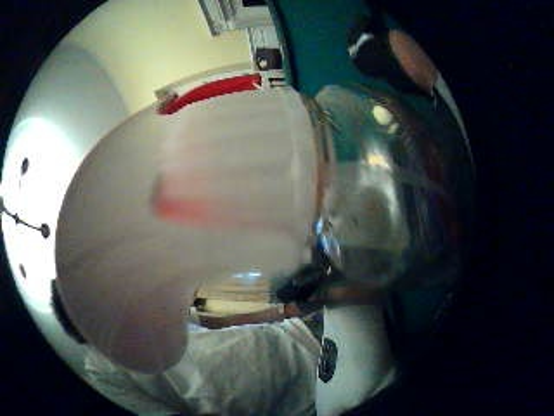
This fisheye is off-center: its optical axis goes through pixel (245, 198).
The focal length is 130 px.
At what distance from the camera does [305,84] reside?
0.396 meters

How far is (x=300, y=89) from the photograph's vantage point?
46.1 centimetres
